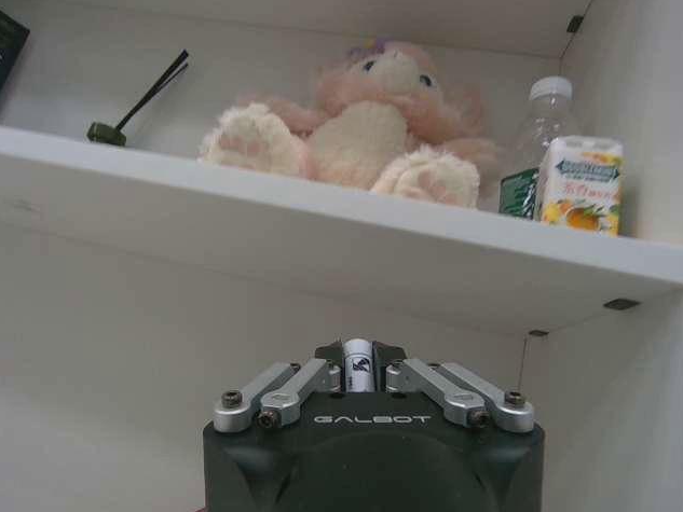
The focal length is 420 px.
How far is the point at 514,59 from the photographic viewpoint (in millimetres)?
479

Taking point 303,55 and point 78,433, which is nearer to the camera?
point 78,433

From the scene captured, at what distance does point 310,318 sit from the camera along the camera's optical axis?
421 millimetres

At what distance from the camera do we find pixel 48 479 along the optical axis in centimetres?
41.3

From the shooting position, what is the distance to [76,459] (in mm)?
414

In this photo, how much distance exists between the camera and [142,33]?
21.37 inches

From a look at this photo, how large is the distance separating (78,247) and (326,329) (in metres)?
0.294

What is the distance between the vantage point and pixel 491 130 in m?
0.453

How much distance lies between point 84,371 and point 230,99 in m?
0.343

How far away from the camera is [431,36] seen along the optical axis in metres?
0.482

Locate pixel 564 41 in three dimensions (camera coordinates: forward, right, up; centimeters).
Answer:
(45.1, 23.9, 23.0)

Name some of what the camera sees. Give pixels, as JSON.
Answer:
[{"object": "pen", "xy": [357, 368]}]

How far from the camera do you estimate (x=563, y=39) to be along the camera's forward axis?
1.471ft

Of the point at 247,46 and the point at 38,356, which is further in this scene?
the point at 247,46

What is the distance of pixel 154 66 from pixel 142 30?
0.202 feet

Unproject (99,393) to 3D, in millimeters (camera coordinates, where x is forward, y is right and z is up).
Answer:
(427, -249, -142)

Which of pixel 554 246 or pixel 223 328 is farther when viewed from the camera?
pixel 223 328

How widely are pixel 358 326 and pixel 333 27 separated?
1.162ft
